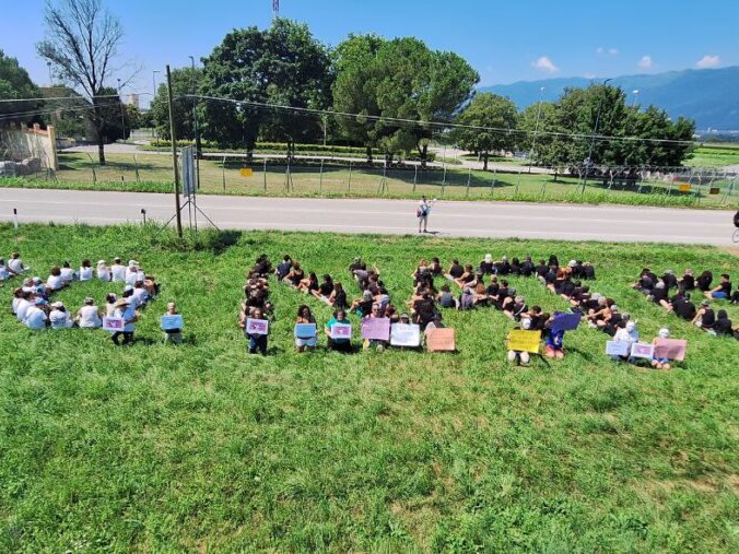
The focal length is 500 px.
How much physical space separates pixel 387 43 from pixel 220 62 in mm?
20856

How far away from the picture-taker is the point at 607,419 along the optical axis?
9.36 m

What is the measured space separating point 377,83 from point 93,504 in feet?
165

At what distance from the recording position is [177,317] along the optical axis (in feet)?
37.0

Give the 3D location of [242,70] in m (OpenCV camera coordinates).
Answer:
(-15.31, -24.69, 59.22)

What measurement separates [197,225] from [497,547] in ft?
68.1

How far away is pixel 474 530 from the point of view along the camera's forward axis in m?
6.60

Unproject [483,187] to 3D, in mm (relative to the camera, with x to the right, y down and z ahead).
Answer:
(10528, -8357, 47388)

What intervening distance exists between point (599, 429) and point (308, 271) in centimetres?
1144

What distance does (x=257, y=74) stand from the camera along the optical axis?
6056cm

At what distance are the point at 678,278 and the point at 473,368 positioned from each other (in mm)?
12842

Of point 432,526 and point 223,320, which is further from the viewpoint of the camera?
point 223,320

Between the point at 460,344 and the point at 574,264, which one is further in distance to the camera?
the point at 574,264

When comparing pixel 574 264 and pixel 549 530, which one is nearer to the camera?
pixel 549 530

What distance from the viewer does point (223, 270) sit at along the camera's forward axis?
59.0 feet

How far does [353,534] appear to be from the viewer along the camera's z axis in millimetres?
6452

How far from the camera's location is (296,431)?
8314 millimetres

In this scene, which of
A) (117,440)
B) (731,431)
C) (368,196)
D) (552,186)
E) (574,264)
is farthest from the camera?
(552,186)

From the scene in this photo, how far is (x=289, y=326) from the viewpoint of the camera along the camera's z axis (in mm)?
12952

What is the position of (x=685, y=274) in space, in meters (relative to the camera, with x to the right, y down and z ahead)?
(10.71, -0.08, 17.68)

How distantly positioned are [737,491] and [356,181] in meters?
40.7

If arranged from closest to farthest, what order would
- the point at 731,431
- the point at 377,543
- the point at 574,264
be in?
the point at 377,543, the point at 731,431, the point at 574,264

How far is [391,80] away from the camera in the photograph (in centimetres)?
5018
